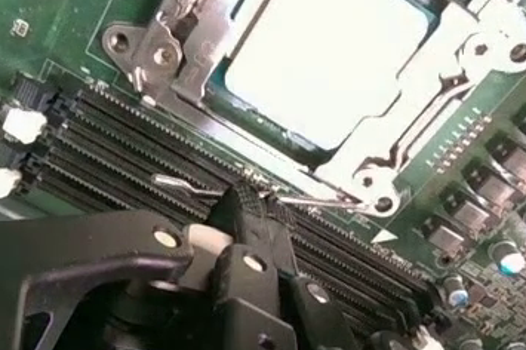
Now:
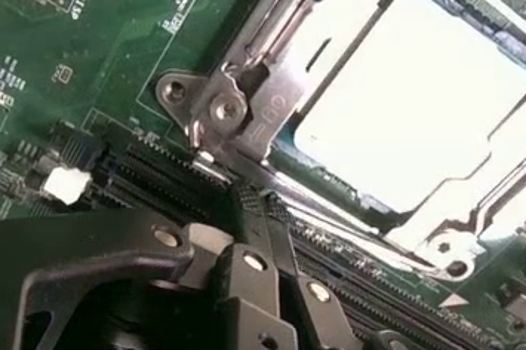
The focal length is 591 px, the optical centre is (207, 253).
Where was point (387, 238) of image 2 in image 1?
[316, 174]
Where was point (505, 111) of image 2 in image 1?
[409, 52]
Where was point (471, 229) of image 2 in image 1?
[391, 165]
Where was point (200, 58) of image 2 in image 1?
[139, 10]
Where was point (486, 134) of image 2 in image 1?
[395, 73]
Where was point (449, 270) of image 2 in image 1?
[377, 206]
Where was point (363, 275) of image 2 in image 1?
[300, 212]
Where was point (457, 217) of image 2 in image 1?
[378, 154]
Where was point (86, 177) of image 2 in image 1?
[41, 119]
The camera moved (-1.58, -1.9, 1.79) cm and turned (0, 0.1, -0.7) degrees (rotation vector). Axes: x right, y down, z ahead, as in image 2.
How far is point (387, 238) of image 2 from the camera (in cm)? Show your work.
In image 1: (316, 174)
Lens distortion: small
Without the rotation = (316, 174) rotated by (0, -0.1, 0.7) degrees = (316, 175)
Parallax in x = 316 − 387 = -71 px
Pixels from centre = 316 − 207 = 109 px
Depth = (focal length × move right − pixels from centre × move ahead) / parallax = (591 × (-1.58) − 109 × 1.79) / (-71) = (-933.78 − 195.11) / (-71) = -1128.89 / (-71) = 15.9 cm
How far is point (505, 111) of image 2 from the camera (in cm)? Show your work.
In image 1: (409, 52)
Lens distortion: small
Without the rotation = (409, 52) rotated by (0, -0.1, 0.7) degrees = (410, 55)
Parallax in x = 410 − 505 = -95 px
Pixels from centre = 410 − 207 = 203 px
Depth = (focal length × move right − pixels from centre × move ahead) / parallax = (591 × (-1.58) − 203 × 1.79) / (-95) = (-933.78 − 363.37) / (-95) = -1297.15 / (-95) = 13.7 cm
